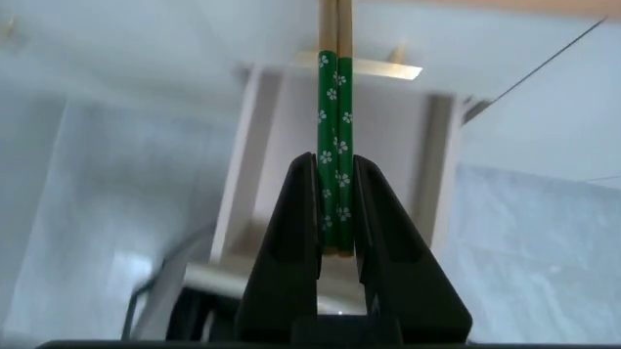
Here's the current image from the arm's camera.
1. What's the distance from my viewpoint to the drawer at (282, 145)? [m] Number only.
0.679
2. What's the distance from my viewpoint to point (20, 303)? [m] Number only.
1.147
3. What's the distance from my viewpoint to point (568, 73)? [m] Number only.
0.331
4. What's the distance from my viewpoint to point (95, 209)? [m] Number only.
1.127
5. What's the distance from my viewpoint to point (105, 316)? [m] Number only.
1.106
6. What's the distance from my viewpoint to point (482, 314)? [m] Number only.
0.951
